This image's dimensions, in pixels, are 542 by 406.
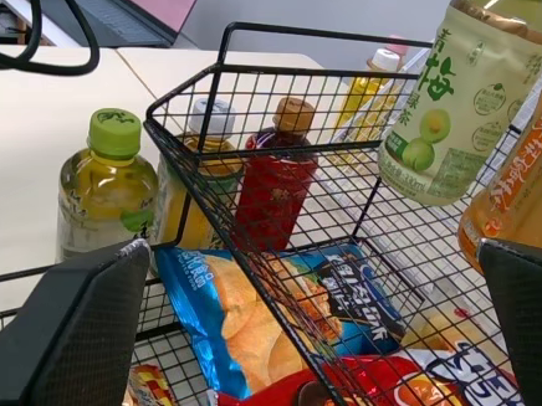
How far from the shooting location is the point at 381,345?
302 mm

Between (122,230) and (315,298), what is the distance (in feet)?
0.415

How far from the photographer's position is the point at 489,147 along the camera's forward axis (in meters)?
0.265

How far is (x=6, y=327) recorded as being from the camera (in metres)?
0.065

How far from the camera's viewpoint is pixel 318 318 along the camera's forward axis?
11.39 inches

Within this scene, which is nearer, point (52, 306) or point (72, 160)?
point (52, 306)

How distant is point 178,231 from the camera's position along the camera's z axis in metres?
0.309

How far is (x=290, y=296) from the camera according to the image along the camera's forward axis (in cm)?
29.1

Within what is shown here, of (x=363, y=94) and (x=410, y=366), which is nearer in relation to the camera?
(x=410, y=366)

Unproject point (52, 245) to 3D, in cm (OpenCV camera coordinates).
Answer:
(-17.5, 3.4, 39.1)

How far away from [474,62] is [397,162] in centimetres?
7.1

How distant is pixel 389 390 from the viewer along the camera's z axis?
0.248 metres

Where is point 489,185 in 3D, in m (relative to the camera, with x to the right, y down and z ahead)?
(0.114, -0.009, 0.249)

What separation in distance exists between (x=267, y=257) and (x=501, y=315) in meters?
0.226

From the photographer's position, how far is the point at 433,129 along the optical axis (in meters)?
0.264

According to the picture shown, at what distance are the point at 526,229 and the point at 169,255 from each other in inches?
8.07

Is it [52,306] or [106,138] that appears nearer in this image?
[52,306]

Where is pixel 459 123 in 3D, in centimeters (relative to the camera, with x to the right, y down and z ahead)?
(10.1, -4.2, 25.6)

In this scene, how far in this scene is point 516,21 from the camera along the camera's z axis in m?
0.233

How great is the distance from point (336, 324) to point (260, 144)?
15.1 cm

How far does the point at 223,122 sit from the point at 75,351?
0.242 metres

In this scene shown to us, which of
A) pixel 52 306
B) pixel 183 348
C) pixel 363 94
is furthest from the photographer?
pixel 363 94

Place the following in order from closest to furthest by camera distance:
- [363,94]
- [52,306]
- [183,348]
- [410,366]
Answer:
[52,306] → [410,366] → [183,348] → [363,94]
